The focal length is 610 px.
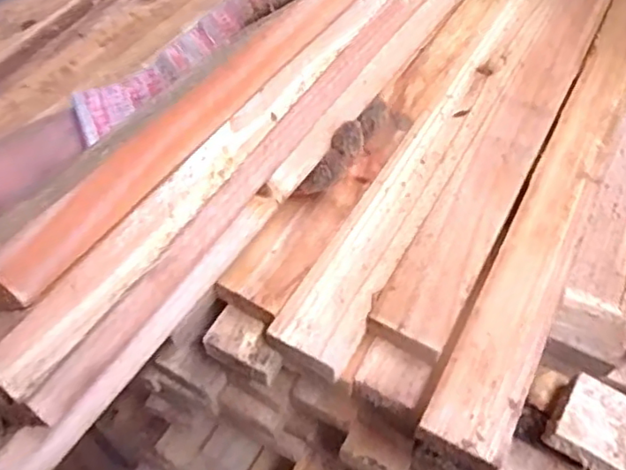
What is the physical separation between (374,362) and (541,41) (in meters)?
0.300

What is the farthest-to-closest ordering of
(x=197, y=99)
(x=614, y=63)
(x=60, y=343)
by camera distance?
(x=614, y=63) > (x=197, y=99) > (x=60, y=343)

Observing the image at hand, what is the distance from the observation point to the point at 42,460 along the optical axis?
0.225 m

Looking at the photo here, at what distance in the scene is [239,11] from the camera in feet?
1.064

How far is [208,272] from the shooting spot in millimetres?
276

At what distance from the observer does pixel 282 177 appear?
31.2cm

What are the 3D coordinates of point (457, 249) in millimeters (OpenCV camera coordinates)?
(84, 8, 349)

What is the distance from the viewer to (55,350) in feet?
0.659

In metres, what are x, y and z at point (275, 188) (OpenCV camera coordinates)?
(-0.018, -0.023, 0.307)

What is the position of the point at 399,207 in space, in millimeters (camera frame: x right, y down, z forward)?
(53, -17, 370)

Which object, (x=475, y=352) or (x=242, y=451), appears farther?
(x=242, y=451)

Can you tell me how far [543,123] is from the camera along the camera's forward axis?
1.349 feet

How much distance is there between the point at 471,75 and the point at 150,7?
25.9cm

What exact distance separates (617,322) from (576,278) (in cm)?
6.8

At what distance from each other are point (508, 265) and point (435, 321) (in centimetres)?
5.9

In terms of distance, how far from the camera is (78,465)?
1513 mm

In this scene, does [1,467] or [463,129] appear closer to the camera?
[1,467]

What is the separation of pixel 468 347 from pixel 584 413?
0.082 metres

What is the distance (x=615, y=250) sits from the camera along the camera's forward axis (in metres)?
0.441

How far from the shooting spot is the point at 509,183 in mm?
378

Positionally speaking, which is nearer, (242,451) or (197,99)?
(197,99)

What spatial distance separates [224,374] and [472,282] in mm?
168

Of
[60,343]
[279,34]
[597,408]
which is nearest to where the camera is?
[60,343]
